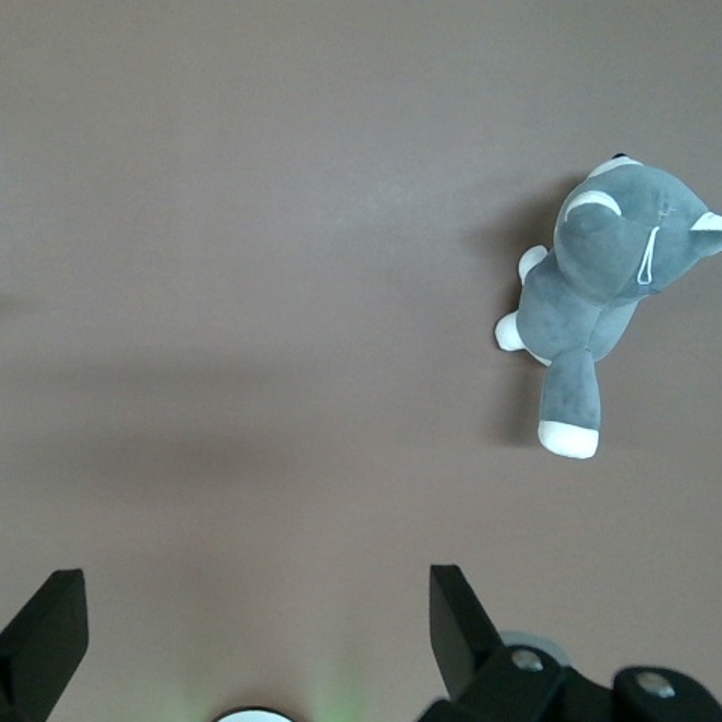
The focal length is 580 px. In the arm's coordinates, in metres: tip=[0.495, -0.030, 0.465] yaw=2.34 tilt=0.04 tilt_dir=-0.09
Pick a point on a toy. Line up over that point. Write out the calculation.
Toy: at (632, 232)
Going straight down, the gripper lands at: (296, 356)
Error right in the image ≈ 0.272 m
Error up in the image ≈ 0.115 m
Image right, in the arm's axes = (cos(yaw), sin(yaw)) = (cos(2.34), sin(2.34)) = (-0.696, 0.718)
Image up, in the arm's axes = (-sin(yaw), cos(yaw)) = (-0.718, -0.696)
Move = error right × image right + error up × image up = 0.272 × (-0.696, 0.718) + 0.115 × (-0.718, -0.696) = (-0.272, 0.115) m
New position = tip + move = (0.495, -0.030) + (-0.272, 0.115) = (0.223, 0.085) m
Distance to move = √((-0.272)² + 0.115²) = 0.295 m
Lined up before the move (within 0.02 m)? 0.295 ≥ 0.02, so no
